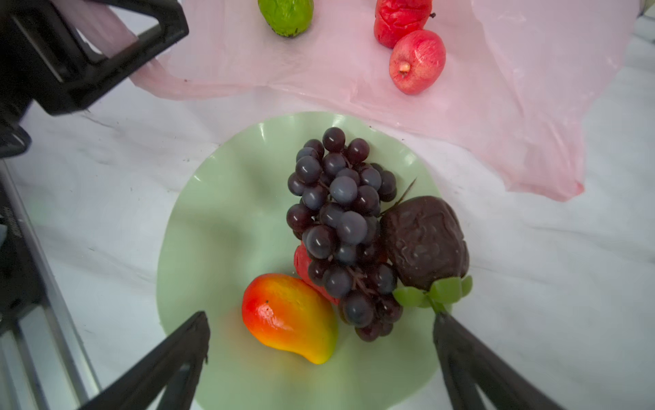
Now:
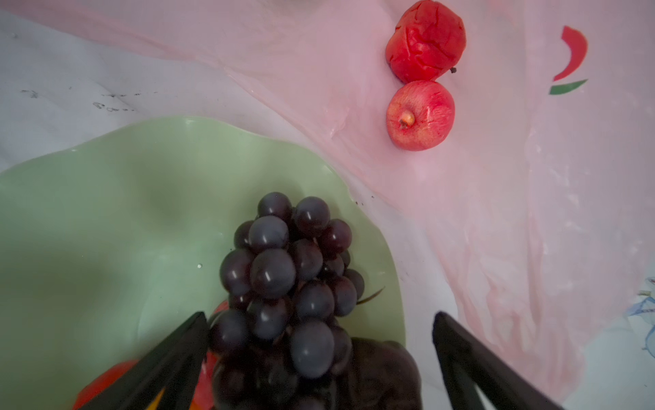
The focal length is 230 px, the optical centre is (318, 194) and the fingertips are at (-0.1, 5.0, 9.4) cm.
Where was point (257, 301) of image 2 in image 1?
[306, 189]
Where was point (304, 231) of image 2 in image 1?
[330, 148]
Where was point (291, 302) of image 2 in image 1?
[326, 187]
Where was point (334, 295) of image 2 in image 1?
[359, 173]
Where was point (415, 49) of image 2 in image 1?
[391, 19]
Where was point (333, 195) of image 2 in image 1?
[354, 130]
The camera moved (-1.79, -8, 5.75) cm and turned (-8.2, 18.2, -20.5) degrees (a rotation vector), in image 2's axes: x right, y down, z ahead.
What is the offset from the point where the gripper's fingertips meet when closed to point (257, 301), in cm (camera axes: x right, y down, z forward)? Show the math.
In image 1: (306, 189)
Lens distortion: small
Without the rotation = (306, 189) rotated by (8.2, -18.2, 20.5) degrees = (239, 137)
Shift in y = 137 - 301 = -164 px
Pixels from centre = 137 - 194 = -57 px
Depth = (focal length × move down - pixels from centre × move ahead) / shift = (230 × (-8) - (-57) × 5.75) / (-164) = (-1840 - (-327.75)) / (-164) = -1512.25 / (-164) = 9.2 cm
Right of the camera ≈ -2.5 cm
Down from the camera ≈ 4.0 cm
Offset = (right, down, depth) - fingertips = (-2.5, 4.0, 9.2) - (-0.1, 5.0, 9.4) = (-2.4, -1.0, -0.2) cm
Between the fingers? maybe
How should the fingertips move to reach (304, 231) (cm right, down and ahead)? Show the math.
In image 1: (330, 148)
Lens distortion: small
Without the rotation = (330, 148) rotated by (8.2, -18.2, 20.5) degrees = (279, 106)
Shift in y = 106 - 231 = -125 px
Pixels from centre = 106 - 194 = -88 px
Depth = (focal length × move down - pixels from centre × move ahead) / shift = (230 × (-8) - (-88) × 5.75) / (-125) = (-1840 - (-506)) / (-125) = -1334 / (-125) = 10.7 cm
Right of the camera = (x - centre x) × depth / focal length = (304 - 318) × 10.7 / 230 = -0.7 cm
Down from the camera = (y - centre y) × depth / focal length = (231 - 194) × 10.7 / 230 = 1.7 cm
Offset = (right, down, depth) - fingertips = (-0.7, 1.7, 10.7) - (-0.1, 5.0, 9.4) = (-0.6, -3.3, 1.3) cm
Between the fingers? no
